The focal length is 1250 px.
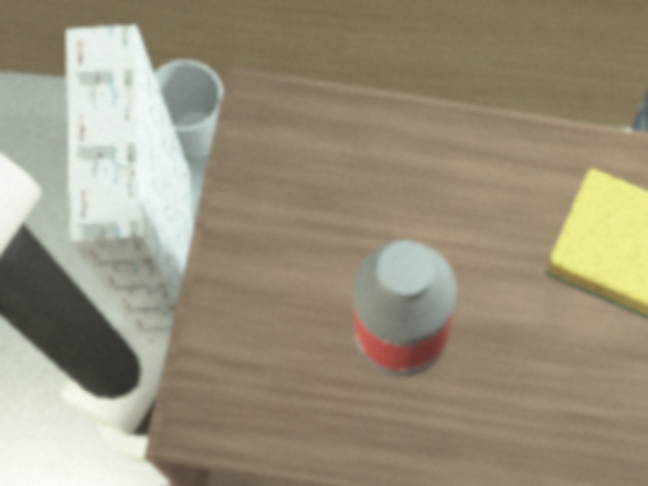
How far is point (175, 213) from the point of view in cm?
116.2

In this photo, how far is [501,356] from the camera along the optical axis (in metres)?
0.772

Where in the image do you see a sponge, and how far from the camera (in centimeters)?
(644,256), 76.2 centimeters

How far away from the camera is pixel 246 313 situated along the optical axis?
78.9cm

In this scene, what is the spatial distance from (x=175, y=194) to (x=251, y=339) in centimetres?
41.5

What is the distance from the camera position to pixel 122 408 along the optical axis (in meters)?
1.037

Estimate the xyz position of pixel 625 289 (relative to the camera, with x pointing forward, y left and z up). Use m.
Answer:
(0.755, -0.185, -0.028)

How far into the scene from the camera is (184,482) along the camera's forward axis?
0.869m

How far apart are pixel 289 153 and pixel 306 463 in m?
0.204

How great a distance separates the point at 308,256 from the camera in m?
0.800

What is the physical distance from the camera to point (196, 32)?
7.658 feet

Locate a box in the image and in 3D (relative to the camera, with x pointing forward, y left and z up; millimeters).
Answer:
(125,177), at (983, 151, 49)

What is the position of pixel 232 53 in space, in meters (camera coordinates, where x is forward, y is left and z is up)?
(2.317, 0.163, 0.339)

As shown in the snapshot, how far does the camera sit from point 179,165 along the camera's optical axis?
1.230 m

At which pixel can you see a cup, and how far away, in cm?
[191,103], 130.5 cm
